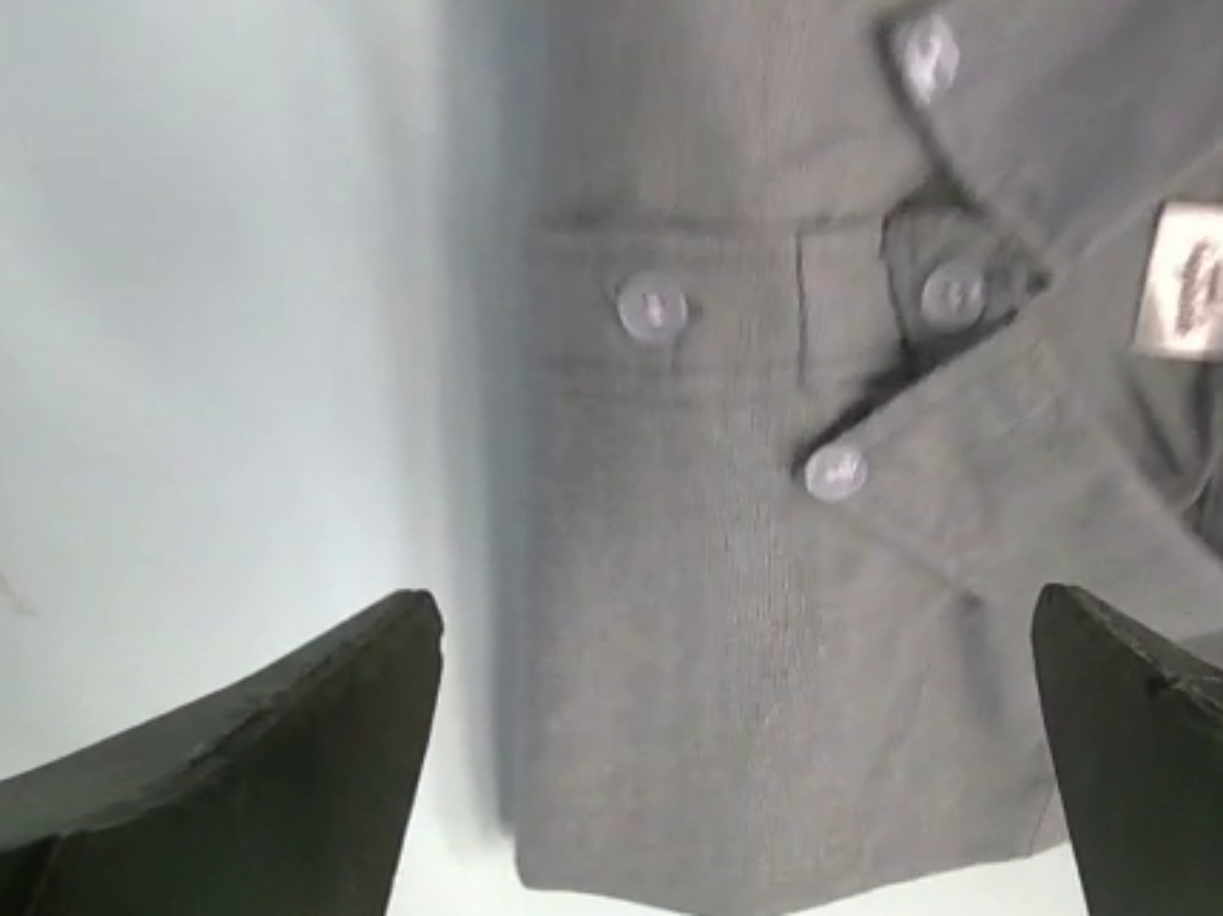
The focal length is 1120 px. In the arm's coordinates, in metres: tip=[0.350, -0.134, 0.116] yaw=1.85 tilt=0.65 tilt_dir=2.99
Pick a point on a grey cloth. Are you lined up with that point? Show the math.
Grey cloth: at (885, 35)
Spot straight below the gripper: (624, 458)
Error right in the picture: about 0.050 m
Error up in the picture: about 0.076 m
Picture right, in the arm's axes = (cos(yaw), sin(yaw)) = (cos(1.85), sin(1.85)) = (-0.276, 0.961)
Picture up, in the arm's axes = (-sin(yaw), cos(yaw)) = (-0.961, -0.276)
Move = error right * picture right + error up * picture up = 0.050 * (-0.276, 0.961) + 0.076 * (-0.961, -0.276) = (-0.087, 0.027) m
Goal = tip + move = (0.350, -0.134) + (-0.087, 0.027) = (0.263, -0.107) m
Length of the move = sqrt((-0.087)^2 + 0.027^2) = 0.091 m
Lined up (within 0.02 m)? 0.091 >= 0.02, so no
